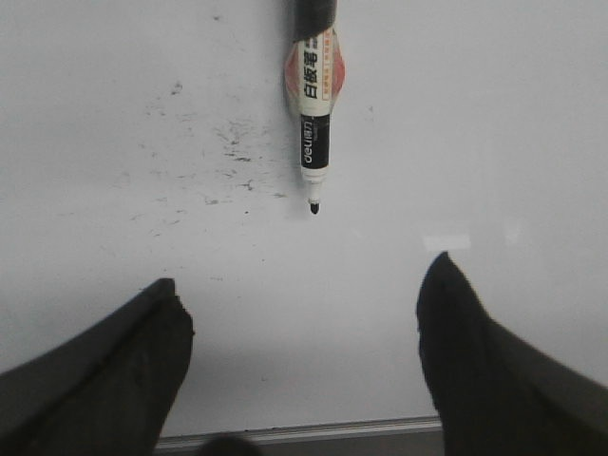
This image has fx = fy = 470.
The marker at (315, 66): offset from the fingertips, in the hand frame? Answer in a sentence.

Shift 0.7 cm to the right, 5.8 cm up and 12.2 cm forward.

